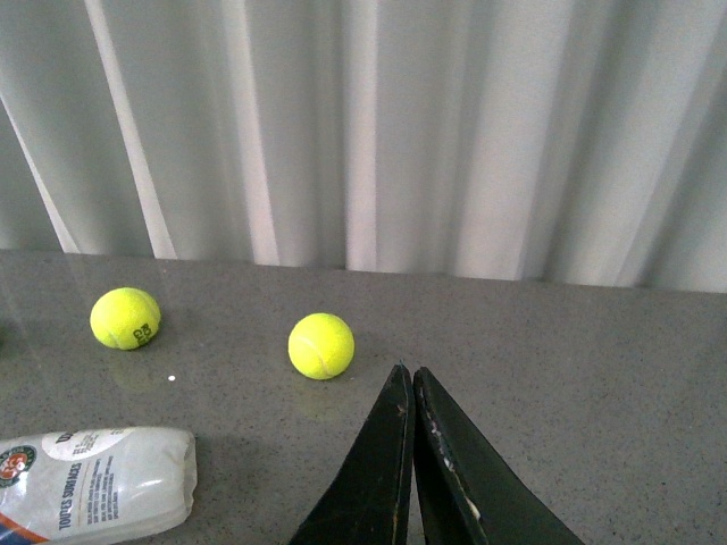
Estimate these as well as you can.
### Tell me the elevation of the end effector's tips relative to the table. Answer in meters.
0.271 metres

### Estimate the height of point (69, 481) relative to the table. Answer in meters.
0.062 metres

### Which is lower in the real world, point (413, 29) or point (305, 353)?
point (305, 353)

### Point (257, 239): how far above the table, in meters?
0.040 metres

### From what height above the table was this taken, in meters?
0.343 metres

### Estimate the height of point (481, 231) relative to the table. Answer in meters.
0.072 metres

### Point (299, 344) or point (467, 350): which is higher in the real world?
point (299, 344)

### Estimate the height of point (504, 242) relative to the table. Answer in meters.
0.058 metres

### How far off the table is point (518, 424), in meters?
0.000 metres

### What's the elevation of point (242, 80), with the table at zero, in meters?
0.260 metres

